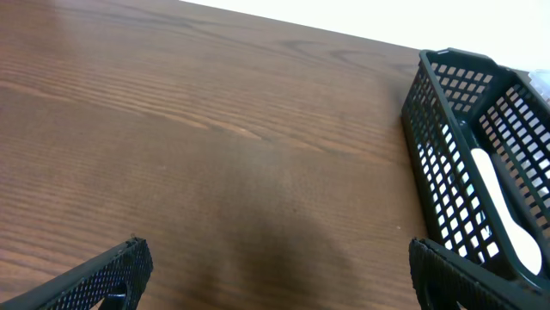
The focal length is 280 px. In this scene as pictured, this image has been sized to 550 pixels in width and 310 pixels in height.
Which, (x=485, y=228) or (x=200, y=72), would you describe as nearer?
(x=485, y=228)

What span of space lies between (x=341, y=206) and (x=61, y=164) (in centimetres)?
26.9

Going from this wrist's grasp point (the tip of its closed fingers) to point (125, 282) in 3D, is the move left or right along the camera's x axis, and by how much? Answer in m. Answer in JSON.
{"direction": "left", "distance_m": 0.044}

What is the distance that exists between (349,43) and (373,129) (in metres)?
0.247

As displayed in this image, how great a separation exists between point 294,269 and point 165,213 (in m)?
0.119

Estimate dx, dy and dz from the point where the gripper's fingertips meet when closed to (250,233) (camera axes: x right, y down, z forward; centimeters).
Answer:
(-2.2, 3.3, 14.4)

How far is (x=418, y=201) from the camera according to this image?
291mm

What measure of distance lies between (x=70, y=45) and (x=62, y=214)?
289 mm

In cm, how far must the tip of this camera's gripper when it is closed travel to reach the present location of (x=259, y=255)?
14.2

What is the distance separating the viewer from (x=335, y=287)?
220 mm

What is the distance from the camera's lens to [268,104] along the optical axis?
0.365m

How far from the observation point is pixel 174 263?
0.700 feet

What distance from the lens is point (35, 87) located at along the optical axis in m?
0.323

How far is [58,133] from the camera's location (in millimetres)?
282

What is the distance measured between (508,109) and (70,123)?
1.652 feet

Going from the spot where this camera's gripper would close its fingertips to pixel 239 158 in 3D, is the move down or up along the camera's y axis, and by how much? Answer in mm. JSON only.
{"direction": "up", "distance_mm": 31}

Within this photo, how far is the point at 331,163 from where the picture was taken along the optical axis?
31.1cm

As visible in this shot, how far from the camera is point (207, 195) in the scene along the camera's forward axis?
25.9 cm

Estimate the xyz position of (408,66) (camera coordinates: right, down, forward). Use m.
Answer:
(0.238, -0.160, 0.502)

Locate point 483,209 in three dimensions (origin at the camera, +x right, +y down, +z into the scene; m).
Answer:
(0.142, 0.037, 0.190)

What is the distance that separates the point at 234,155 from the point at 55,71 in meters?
0.262

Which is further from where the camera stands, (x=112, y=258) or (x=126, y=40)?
(x=126, y=40)

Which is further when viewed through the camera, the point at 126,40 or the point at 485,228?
the point at 126,40

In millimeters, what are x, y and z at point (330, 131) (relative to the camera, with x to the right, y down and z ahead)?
(67, -30, 348)

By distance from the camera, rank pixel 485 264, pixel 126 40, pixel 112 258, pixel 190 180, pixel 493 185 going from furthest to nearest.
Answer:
pixel 126 40 → pixel 493 185 → pixel 190 180 → pixel 485 264 → pixel 112 258

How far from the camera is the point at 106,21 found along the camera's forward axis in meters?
0.454

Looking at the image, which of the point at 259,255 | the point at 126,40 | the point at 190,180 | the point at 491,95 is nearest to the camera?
the point at 259,255
